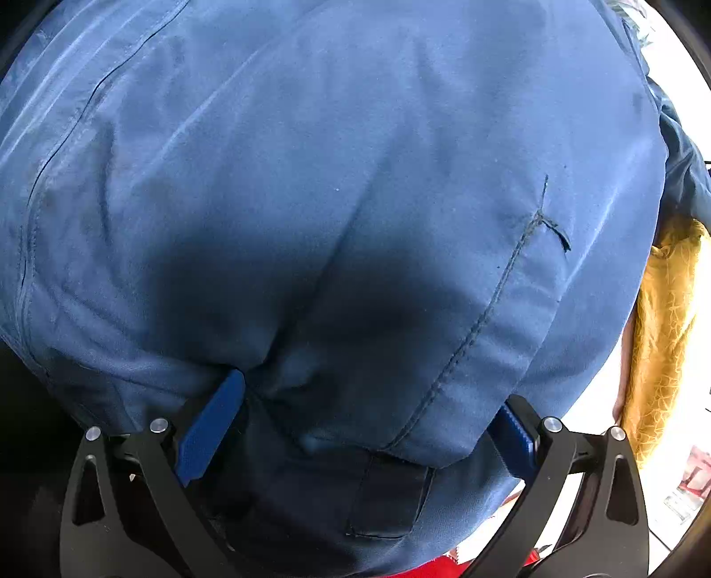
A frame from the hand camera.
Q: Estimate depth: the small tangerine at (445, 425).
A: No small tangerine visible
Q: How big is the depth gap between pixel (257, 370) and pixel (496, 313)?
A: 2.2 cm
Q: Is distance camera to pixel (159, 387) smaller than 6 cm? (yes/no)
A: No
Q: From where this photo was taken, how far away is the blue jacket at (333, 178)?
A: 7.2 cm
